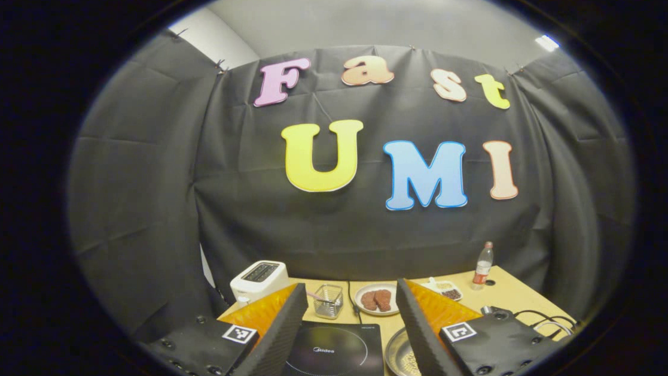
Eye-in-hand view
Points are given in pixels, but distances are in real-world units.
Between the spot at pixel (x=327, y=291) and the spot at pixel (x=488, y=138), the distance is 107.0 cm.
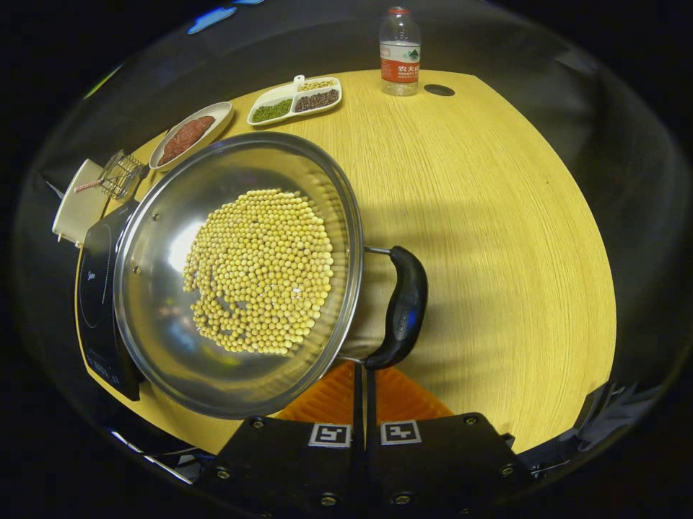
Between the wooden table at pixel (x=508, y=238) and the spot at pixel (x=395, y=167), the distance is 14.6 cm.
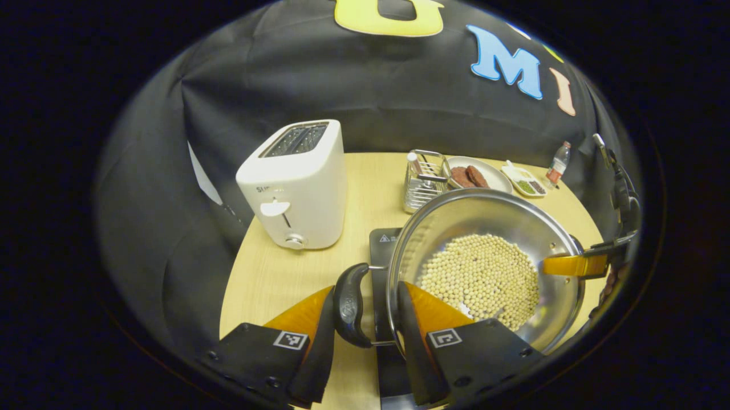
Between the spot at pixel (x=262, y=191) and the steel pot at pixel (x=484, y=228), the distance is 29.6 cm.
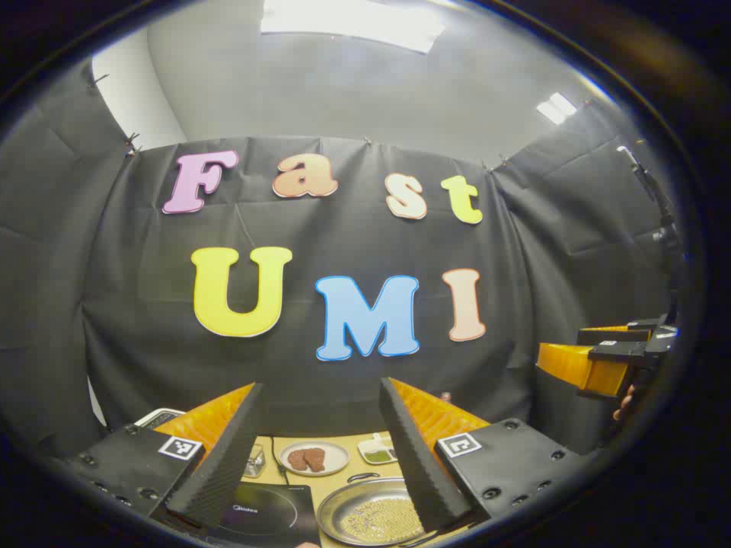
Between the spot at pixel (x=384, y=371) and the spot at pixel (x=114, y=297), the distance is 102.3 cm.
